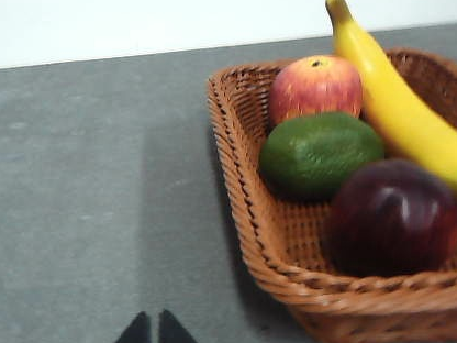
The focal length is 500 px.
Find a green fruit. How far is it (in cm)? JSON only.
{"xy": [320, 154], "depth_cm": 31.4}
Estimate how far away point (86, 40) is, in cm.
69.2
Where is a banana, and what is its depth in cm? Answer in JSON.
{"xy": [405, 107], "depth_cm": 35.7}
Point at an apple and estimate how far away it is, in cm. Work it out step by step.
Position in the image: (314, 88)
Edges: (271, 92), (360, 84)
Apparent span = √((360 − 271)² + (92 − 84)²) = 89 px
Actual span ≈ 6.4 cm
Depth = focal length × actual span ÷ apparent span = 500 × 6.4 ÷ 89 = 36.0 cm
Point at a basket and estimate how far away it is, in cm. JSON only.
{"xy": [367, 310], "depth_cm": 19.8}
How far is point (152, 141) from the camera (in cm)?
47.0
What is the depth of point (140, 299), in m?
0.29
